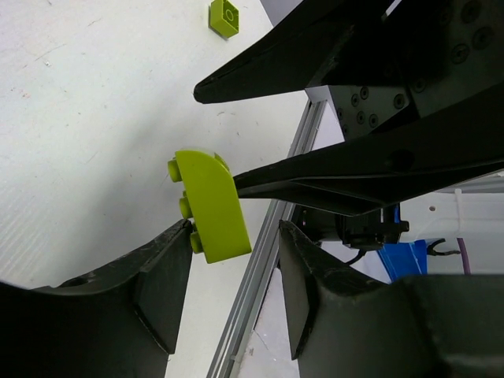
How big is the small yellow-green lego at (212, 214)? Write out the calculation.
True span ≈ 4.7 cm
Edge pixels: (192, 150), (227, 259)
Span in pixels = sqrt((227 - 192)^2 + (259 - 150)^2) = 114 px
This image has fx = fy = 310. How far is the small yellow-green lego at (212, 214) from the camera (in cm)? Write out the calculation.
Distance from the camera = focal length * true span / span in pixels = 310 * 4.7 / 114 = 12.8 cm
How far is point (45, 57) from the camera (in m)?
0.220
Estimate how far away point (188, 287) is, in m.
0.304
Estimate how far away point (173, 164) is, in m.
0.122
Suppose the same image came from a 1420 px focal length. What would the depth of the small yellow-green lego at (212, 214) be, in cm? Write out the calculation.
Distance from the camera = focal length * true span / span in pixels = 1420 * 4.7 / 114 = 58.5 cm
